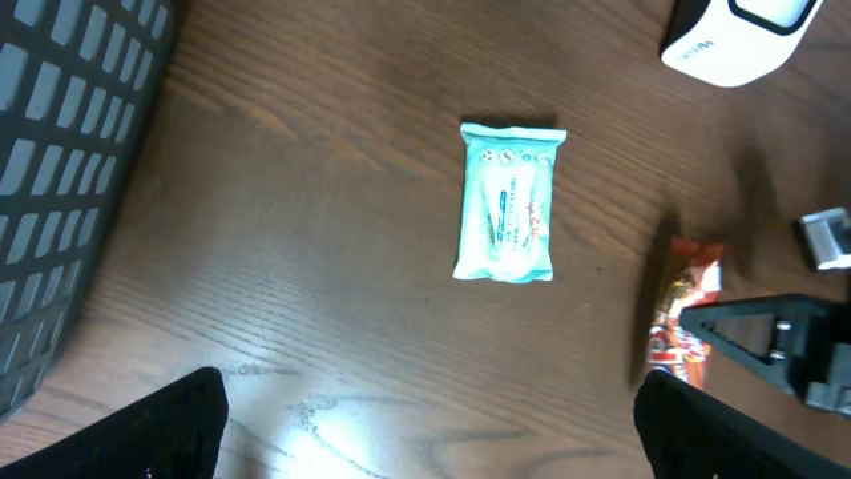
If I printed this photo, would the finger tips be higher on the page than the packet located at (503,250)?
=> No.
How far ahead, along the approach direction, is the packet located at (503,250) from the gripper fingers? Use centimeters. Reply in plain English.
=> Approximately 24.8 cm.
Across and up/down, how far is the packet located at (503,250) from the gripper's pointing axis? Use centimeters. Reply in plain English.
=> It's 6.3 cm right and 9.4 cm down in the gripper's frame.
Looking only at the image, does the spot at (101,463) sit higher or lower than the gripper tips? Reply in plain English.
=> The spot at (101,463) is lower in the image.
